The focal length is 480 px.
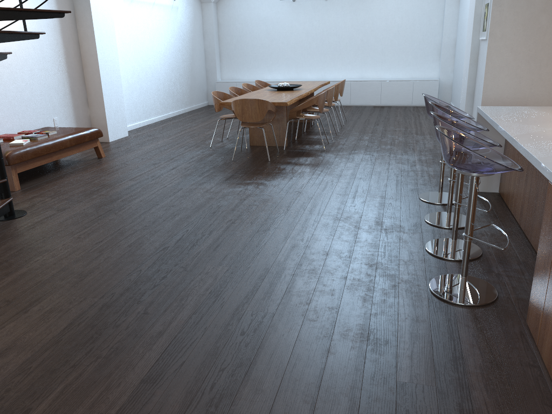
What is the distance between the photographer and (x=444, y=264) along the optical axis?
3.33m

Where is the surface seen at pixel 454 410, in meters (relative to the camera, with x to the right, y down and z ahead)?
(0.75, 0.86, 2.02)

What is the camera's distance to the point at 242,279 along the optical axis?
10.5ft

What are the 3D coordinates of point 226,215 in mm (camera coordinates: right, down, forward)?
(-457, 77, 4425)

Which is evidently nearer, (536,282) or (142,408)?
(142,408)

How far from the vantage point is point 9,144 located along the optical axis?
560 centimetres

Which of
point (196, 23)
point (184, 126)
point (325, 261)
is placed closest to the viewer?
point (325, 261)

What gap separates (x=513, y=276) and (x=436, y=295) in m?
0.64

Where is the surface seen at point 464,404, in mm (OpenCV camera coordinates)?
(807, 846, 2047)

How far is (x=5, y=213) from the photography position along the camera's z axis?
4.43 m

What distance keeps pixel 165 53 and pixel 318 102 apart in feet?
16.6

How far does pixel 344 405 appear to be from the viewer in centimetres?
206

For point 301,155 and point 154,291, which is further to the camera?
point 301,155

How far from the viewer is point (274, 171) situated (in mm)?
5914

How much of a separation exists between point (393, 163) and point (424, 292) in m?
3.44

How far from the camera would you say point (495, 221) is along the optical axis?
4089 mm

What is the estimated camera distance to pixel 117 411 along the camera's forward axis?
2.07 m

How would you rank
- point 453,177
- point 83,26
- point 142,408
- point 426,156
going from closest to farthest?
1. point 142,408
2. point 453,177
3. point 426,156
4. point 83,26

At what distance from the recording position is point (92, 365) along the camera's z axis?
237cm

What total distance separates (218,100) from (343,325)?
204 inches

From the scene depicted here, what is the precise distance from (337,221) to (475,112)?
3.27m

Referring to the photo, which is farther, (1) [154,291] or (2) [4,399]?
(1) [154,291]

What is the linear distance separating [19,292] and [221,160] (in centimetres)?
379
